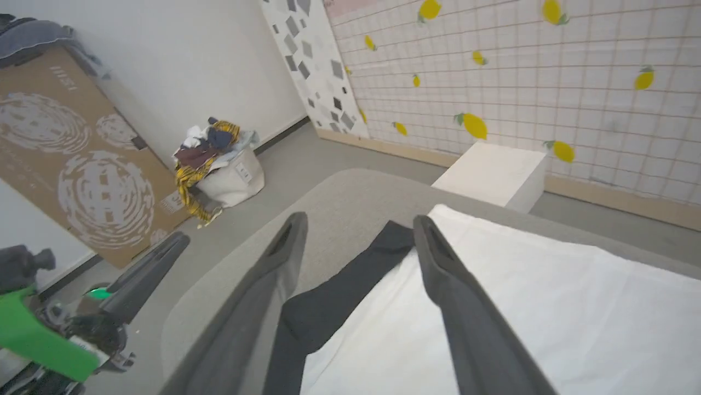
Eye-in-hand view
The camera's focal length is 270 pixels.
depth order the spot at pixel column 363, row 59 vs the spot at pixel column 347, row 191 - farther: the spot at pixel column 363, row 59
farther-by the spot at pixel column 153, row 102 vs the spot at pixel column 576, row 278: 120.7 cm
the spot at pixel column 560, row 208 depth (from camera): 77.5 cm
depth of the spot at pixel column 315, row 107: 161.3 cm
distance between the spot at pixel column 315, row 107 and the spot at pixel column 347, row 191: 118.6 cm
the spot at pixel column 153, row 102 to the spot at pixel column 576, row 278 dist: 190.8 cm
